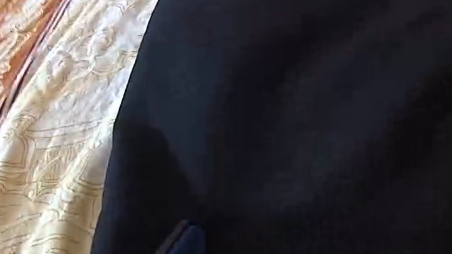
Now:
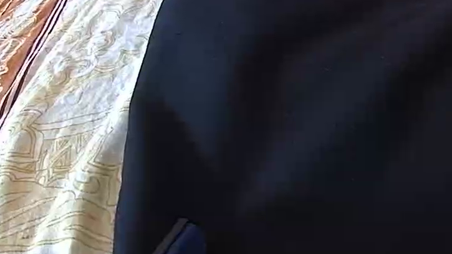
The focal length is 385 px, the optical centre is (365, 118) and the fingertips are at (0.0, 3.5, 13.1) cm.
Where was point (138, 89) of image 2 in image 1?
[126, 98]
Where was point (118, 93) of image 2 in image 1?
[112, 100]
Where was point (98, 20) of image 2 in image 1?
[101, 16]
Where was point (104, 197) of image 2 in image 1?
[87, 218]
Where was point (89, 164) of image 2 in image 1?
[74, 182]
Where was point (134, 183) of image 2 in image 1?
[116, 207]
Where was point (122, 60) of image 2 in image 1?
[120, 63]
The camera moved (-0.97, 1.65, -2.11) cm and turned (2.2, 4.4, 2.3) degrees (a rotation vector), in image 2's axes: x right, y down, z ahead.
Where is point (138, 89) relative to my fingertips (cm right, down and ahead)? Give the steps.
Match in image 1: (126, 98)
Lens distortion: too large to triangulate
Depth by eye ≈ 15.0 cm
Right of the camera ≈ -10.1 cm
Down from the camera ≈ -1.3 cm
From the fingertips = (right, down, depth) − fingertips = (-10.1, -1.3, 15.0) − (0.0, 3.5, 13.1) = (-10.1, -4.8, 1.9) cm
Between the fingers? no
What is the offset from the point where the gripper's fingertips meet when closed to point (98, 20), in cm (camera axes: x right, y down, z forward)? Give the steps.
Match in image 1: (101, 16)
Lens distortion: large, but it mostly cancels out here
With the camera's turn undone = (101, 16) rotated by (-2.2, -4.4, -2.3) degrees = (54, 38)
Shift in x = 54 − 98 = -44 px
Pixels from centre = 54 − 365 = -311 px
Depth = (focal length × move right − pixels from centre × move ahead) ÷ shift = (385 × (-0.97) − (-311) × (-2.11)) ÷ (-44) = (-373.45 − 656.21) ÷ (-44) = -1029.66 ÷ (-44) = 23.4 cm
Right of the camera ≈ -20.3 cm
Down from the camera ≈ -7.4 cm
From the fingertips = (right, down, depth) − fingertips = (-20.3, -7.4, 23.4) − (0.0, 3.5, 13.1) = (-20.3, -10.9, 10.3) cm
Between the fingers? no
